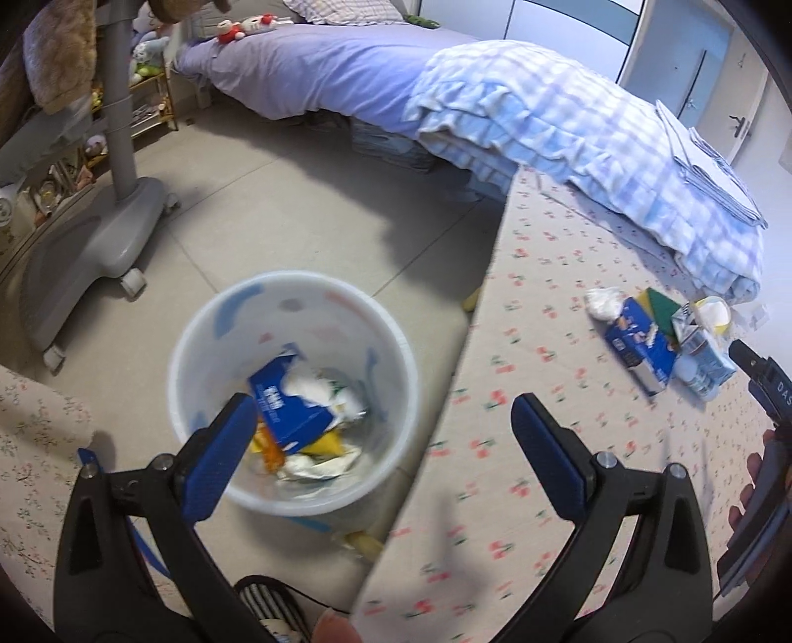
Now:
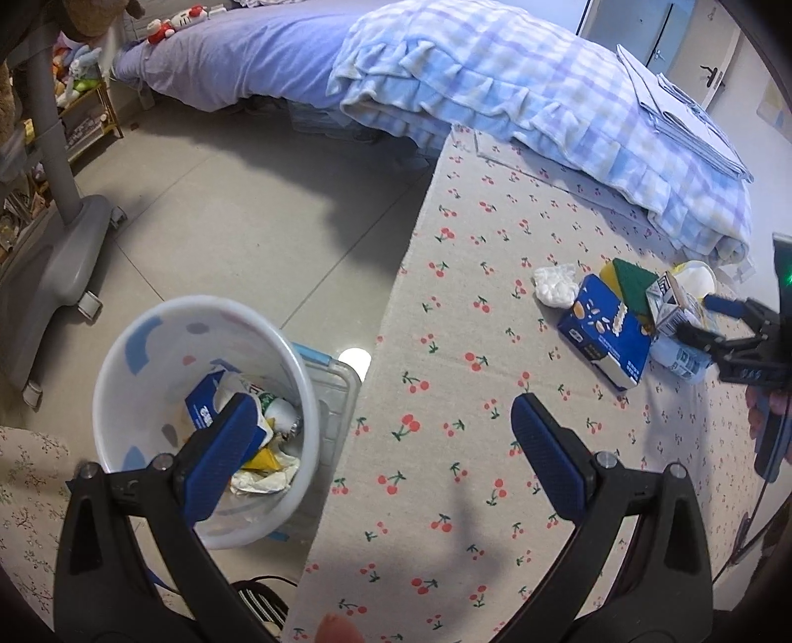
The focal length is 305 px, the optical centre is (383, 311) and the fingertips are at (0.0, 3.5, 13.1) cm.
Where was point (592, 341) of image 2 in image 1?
[631, 349]
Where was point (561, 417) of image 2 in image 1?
[606, 409]
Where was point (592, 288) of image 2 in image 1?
[631, 307]
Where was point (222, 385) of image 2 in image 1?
[292, 368]
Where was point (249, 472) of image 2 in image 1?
[306, 456]
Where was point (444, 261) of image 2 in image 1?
[520, 274]
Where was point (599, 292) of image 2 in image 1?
[637, 311]
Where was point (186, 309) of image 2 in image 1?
[291, 282]
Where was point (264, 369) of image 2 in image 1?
[339, 358]
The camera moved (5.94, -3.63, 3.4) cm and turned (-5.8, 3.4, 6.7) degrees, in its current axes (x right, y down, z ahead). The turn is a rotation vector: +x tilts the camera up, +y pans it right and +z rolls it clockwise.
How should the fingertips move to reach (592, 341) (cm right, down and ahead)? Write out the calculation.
Same point in image 1: (631, 349)
Lens distortion: large, but it mostly cancels out here
Corrected for the turn = (631, 349) rotated by (5.8, -3.4, -6.7) degrees = (603, 290)
Parallax in y = 290 − 341 = -51 px
Pixels from centre = 290 − 311 = -21 px
Depth = (focal length × move down − pixels from centre × move ahead) / parallax = (305 × (-3.63) − (-21) × 3.4) / (-51) = (-1107.15 − (-71.4)) / (-51) = -1035.75 / (-51) = 20.3 cm
Right of the camera ≈ 16.7 cm
Down from the camera ≈ 2.5 cm
From the fingertips = (right, down, depth) − fingertips = (16.7, 2.5, 20.3) − (0.0, 3.5, 13.1) = (16.7, -1.0, 7.2) cm
Is that point where the fingertips would close? no
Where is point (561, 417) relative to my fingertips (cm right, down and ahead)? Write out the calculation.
Same point in image 1: (606, 409)
Lens distortion: large, but it mostly cancels out here
Corrected for the turn = (606, 409) rotated by (5.8, -3.4, -6.7) degrees = (582, 349)
Parallax in y = 349 − 417 = -68 px
Pixels from centre = 349 − 311 = 38 px
Depth = (focal length × move down − pixels from centre × move ahead) / parallax = (305 × (-3.63) − 38 × 3.4) / (-68) = (-1107.15 − 129.2) / (-68) = -1236.35 / (-68) = 18.2 cm
Right of the camera ≈ 12.7 cm
Down from the camera ≈ 7.6 cm
From the fingertips = (right, down, depth) − fingertips = (12.7, 7.6, 18.2) − (0.0, 3.5, 13.1) = (12.7, 4.1, 5.1) cm
Is that point where the fingertips would close? no
